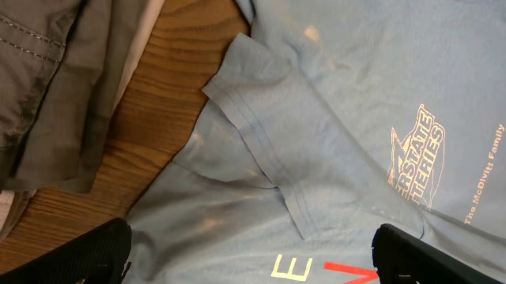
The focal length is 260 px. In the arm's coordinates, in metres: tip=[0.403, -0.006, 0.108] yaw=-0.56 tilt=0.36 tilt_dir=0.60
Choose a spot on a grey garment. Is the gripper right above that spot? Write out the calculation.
Grey garment: pixel (58, 158)
Spot straight below the gripper: (231, 166)
Gap right in the picture ≈ -0.094 m
Gap up in the picture ≈ 0.019 m
Picture right, in the arm's axes = (cos(yaw), sin(yaw)) = (cos(-0.56), sin(-0.56)) = (0.847, -0.531)
Picture up, in the arm's axes = (-sin(yaw), cos(yaw)) = (0.531, 0.847)
Move = gap right × picture right + gap up × picture up = -0.094 × (0.847, -0.531) + 0.019 × (0.531, 0.847) = (-0.070, 0.066) m
New position = tip + move = (0.403, -0.006) + (-0.070, 0.066) = (0.333, 0.060) m
Distance to move = √((-0.070)² + 0.066²) = 0.096 m
Lined up (within 0.02 m)? 0.096 ≥ 0.02, so no
